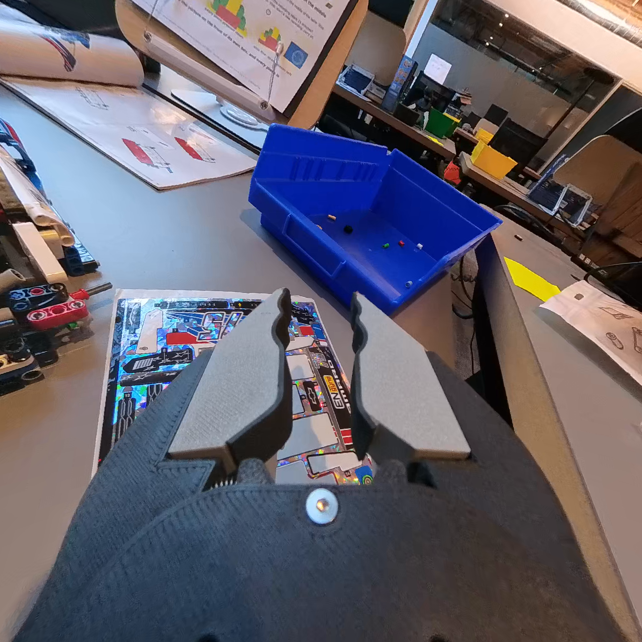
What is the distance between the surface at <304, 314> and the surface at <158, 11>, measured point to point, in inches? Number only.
20.7

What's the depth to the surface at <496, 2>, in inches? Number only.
168.5

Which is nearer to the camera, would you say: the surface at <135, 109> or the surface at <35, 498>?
surface at <35, 498>

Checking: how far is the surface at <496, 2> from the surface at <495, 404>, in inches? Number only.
277.2

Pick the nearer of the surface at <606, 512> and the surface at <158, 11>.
surface at <606, 512>

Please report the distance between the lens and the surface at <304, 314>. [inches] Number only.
10.0

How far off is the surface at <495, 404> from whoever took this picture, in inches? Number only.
9.6

